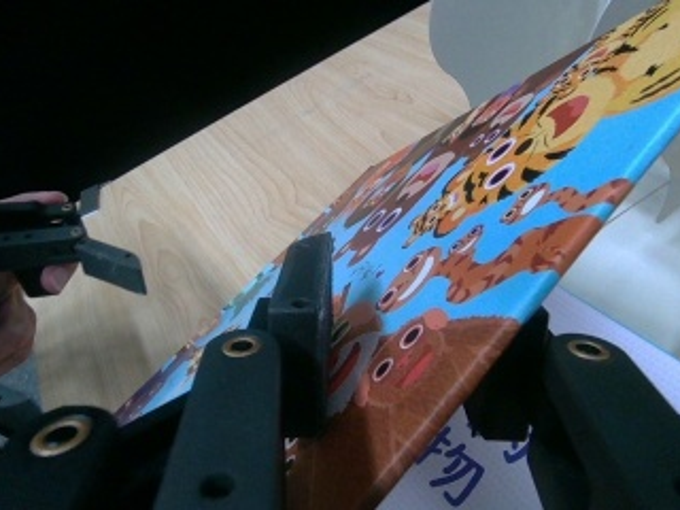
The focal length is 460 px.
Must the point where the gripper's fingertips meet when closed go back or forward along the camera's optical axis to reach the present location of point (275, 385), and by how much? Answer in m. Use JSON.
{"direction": "back", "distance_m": 0.050}

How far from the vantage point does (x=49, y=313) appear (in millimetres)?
392

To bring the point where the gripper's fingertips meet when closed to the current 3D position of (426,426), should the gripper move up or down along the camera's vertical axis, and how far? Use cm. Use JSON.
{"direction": "down", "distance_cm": 1.7}

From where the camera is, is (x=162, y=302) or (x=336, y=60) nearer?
(x=162, y=302)

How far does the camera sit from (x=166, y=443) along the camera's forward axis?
0.222ft

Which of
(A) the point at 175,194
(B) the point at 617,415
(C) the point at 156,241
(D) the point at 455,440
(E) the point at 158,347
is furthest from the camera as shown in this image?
(A) the point at 175,194

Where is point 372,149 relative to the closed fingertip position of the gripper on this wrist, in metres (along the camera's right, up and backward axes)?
(0.021, 0.104, -0.314)

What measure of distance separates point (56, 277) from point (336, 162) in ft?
0.821

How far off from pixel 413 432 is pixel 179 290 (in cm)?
33.7

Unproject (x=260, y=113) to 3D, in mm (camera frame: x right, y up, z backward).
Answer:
(-90, 160, -522)

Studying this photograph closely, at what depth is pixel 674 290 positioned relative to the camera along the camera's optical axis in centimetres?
26.9

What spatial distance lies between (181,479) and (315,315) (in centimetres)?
3.4

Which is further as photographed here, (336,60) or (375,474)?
(336,60)

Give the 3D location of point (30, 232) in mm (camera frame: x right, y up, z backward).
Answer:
(-166, 12, -247)

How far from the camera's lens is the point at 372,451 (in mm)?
67

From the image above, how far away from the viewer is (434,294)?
0.088 m

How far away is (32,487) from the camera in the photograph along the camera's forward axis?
4.8 cm

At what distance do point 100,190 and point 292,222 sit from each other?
0.248 meters

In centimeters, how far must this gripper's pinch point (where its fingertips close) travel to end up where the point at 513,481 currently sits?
16.7

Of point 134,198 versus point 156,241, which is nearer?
point 156,241

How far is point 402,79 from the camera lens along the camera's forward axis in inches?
19.46

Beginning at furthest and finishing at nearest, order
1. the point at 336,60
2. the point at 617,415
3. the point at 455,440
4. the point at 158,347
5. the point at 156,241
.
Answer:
the point at 336,60 > the point at 156,241 > the point at 158,347 > the point at 455,440 > the point at 617,415

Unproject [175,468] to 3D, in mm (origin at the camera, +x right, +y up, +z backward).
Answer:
(-17, -22, -48)

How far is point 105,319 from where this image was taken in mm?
371

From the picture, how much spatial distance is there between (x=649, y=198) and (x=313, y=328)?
0.326 meters

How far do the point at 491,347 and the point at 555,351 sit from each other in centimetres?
1.5

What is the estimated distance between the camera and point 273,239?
383 mm
